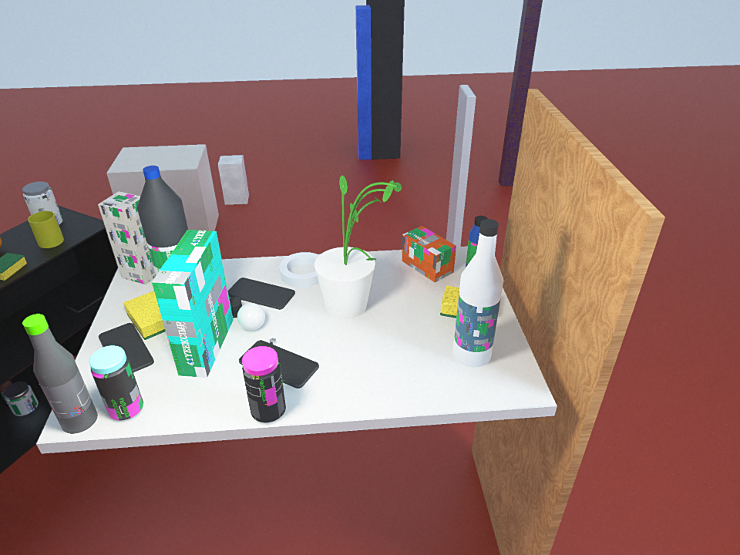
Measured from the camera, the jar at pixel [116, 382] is ninety-five centimetres away.
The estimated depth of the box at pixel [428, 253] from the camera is one hundred thirty-one centimetres.
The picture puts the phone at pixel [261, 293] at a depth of one hundred twenty-nine centimetres.
